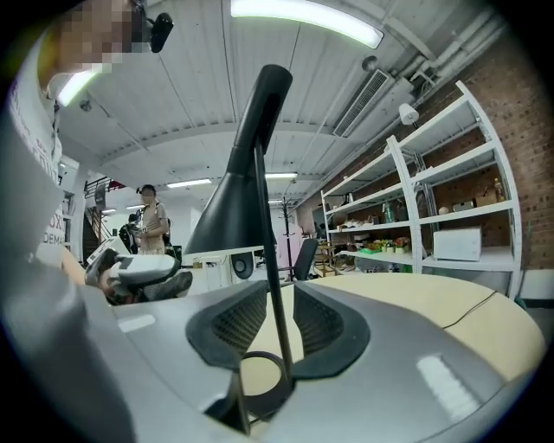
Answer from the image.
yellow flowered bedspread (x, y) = Yellow flowered bedspread not visible
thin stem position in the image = (271, 260)
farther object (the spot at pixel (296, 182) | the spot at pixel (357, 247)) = The spot at pixel (296, 182)
